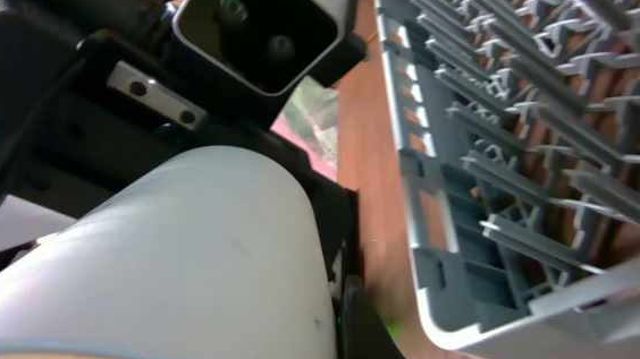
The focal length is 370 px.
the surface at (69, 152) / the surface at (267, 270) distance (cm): 10.2
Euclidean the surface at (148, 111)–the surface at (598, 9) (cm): 25.2
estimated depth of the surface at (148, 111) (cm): 13.5
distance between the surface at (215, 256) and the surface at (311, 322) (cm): 2.2
